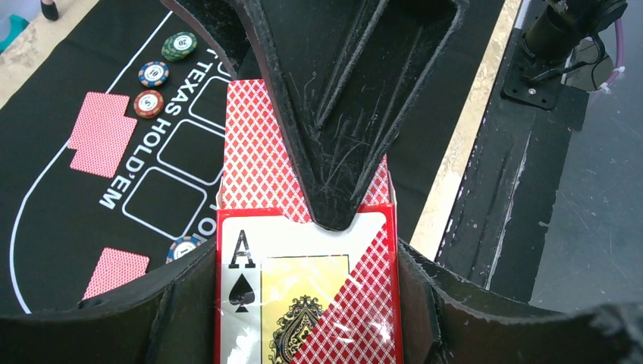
Question: Depth to the spot at column 154, row 109, please. Use a full sentence.
Answer: The distance between the lens and the spot at column 154, row 109 is 445 mm.

Question: Which is further into the scene, the spot at column 220, row 263 or the spot at column 32, row 180? Use a full sentence.
Answer: Out of the spot at column 220, row 263 and the spot at column 32, row 180, the one further from the camera is the spot at column 32, row 180.

Question: Is the gap between the camera and the top card @ column 254, row 160 smaller than 200 mm?
Answer: Yes.

Question: depth from camera for the spot at column 271, row 230
Use a full sentence.
Answer: From the viewpoint of this photo, the spot at column 271, row 230 is 115 mm away.

Question: Estimate depth: the spot at column 229, row 127. Use a full sentence.
Answer: Looking through the camera, the spot at column 229, row 127 is about 129 mm away.

Question: camera to the spot at column 203, row 190 distance pls
Use a full sentence.
Answer: The estimated depth of the spot at column 203, row 190 from the camera is 418 mm.

